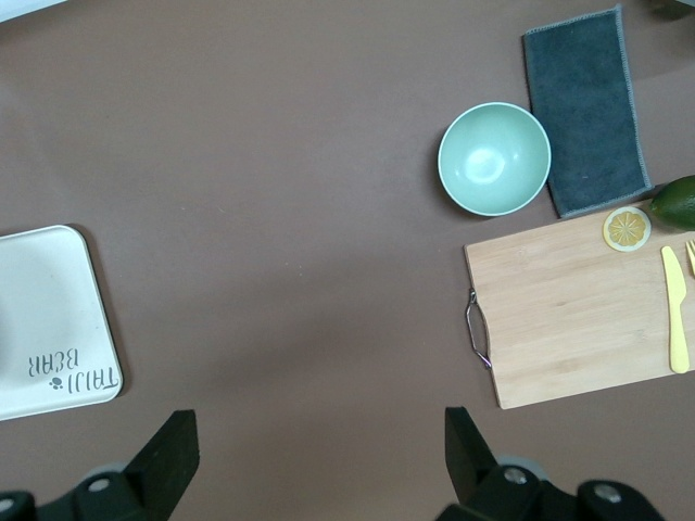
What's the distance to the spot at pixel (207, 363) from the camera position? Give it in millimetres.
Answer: 609 millimetres
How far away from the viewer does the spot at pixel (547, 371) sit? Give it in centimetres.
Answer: 57.3 centimetres
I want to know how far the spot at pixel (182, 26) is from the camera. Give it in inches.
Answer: 21.8 inches
